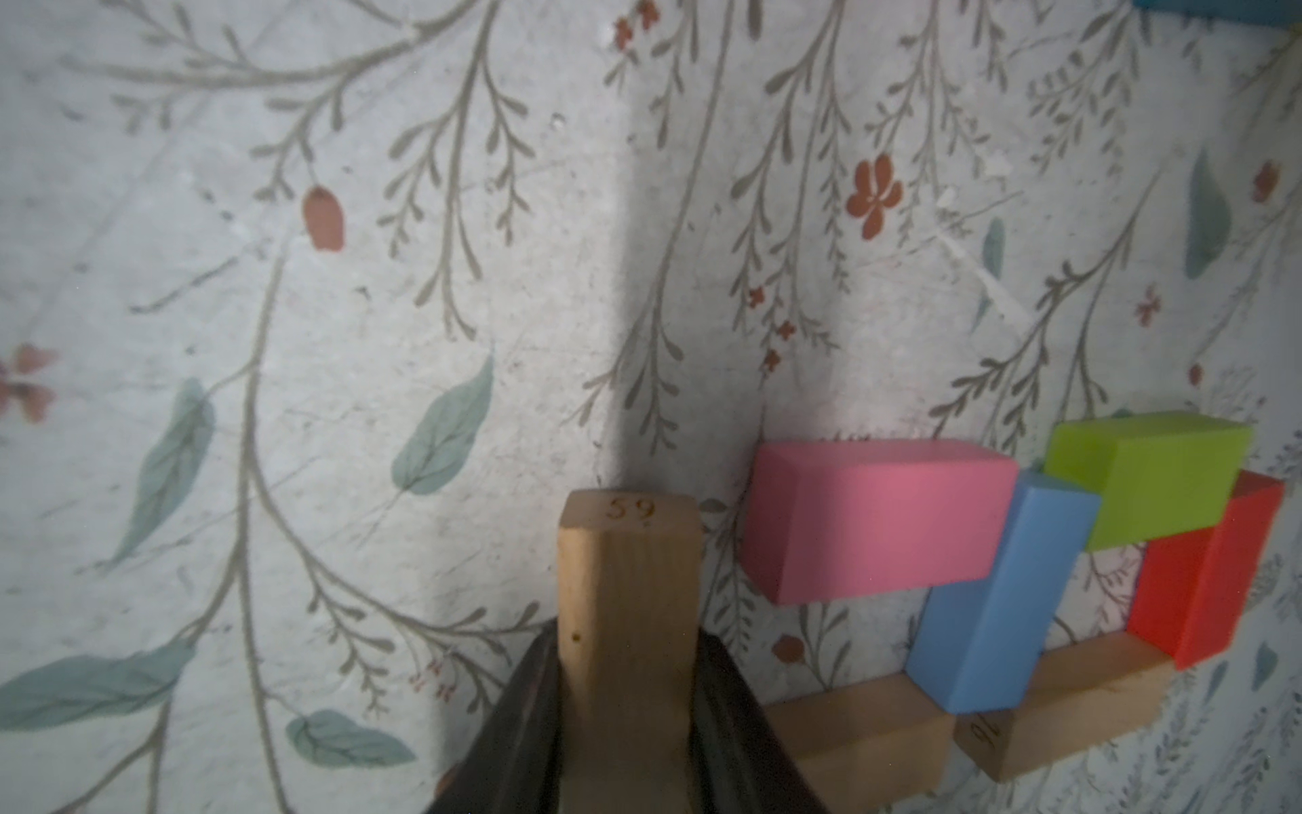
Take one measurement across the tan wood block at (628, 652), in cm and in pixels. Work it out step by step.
Real size ≈ 2.5 cm
Edges: (559, 652), (696, 652)
Apparent size = 696 − 559 = 137 px
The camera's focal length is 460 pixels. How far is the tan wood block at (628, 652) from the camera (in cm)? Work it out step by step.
Distance from the camera = focal length × real size / apparent size = 460 × 2.5 / 137 = 8.4 cm
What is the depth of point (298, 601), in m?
0.079
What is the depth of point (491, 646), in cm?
9.2
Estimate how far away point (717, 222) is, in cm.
8.5
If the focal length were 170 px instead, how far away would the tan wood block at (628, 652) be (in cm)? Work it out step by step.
Distance from the camera = focal length × real size / apparent size = 170 × 2.5 / 137 = 3.1 cm
